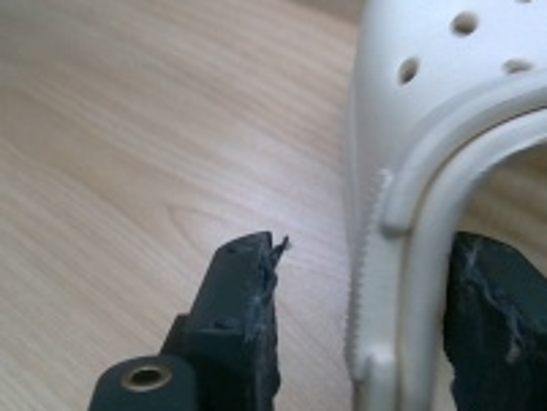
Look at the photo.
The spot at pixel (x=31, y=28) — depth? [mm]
296 mm
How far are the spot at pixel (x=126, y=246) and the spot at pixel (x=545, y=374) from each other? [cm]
16.8 cm
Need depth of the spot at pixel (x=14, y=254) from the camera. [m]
0.222 m
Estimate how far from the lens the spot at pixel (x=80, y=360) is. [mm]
193 mm
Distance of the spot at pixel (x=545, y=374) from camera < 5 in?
yes
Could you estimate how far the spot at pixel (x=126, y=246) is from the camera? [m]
0.214 m
